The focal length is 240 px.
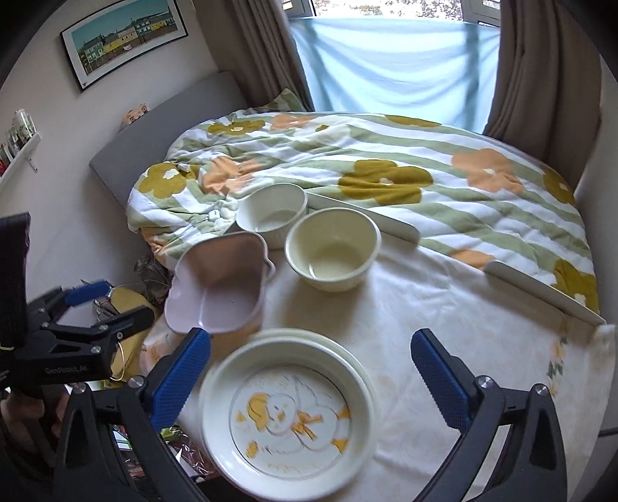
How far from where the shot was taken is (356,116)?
0.918 meters

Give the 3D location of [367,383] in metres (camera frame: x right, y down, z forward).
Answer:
(0.053, 0.113, 0.195)

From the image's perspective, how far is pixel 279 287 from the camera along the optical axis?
1.048 ft

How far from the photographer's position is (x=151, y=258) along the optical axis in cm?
110.2

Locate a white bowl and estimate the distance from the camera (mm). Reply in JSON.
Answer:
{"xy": [272, 216], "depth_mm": 399}

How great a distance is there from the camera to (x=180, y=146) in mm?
974

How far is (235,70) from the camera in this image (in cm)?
113.2

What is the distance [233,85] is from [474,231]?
5.233 ft

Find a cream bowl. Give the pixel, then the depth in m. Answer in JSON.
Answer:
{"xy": [332, 251], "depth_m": 0.328}

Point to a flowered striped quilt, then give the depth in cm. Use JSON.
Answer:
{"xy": [387, 154], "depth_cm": 74.8}

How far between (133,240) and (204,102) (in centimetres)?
92.3

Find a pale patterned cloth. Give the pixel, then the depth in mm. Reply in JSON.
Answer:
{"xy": [444, 309], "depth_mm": 250}

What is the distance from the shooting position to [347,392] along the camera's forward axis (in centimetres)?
19.8

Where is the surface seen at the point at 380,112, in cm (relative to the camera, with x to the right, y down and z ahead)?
(41.4, -88.7, 115.6)

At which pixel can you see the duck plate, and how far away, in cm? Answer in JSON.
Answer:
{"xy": [290, 417], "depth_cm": 20.3}

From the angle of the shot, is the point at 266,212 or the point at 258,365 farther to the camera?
the point at 266,212

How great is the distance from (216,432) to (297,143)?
38.09 inches

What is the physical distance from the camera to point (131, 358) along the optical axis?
2.190ft

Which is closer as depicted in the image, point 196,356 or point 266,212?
point 196,356

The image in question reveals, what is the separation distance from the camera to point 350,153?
2.656ft

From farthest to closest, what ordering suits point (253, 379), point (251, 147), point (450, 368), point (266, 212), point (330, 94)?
1. point (330, 94)
2. point (251, 147)
3. point (266, 212)
4. point (253, 379)
5. point (450, 368)
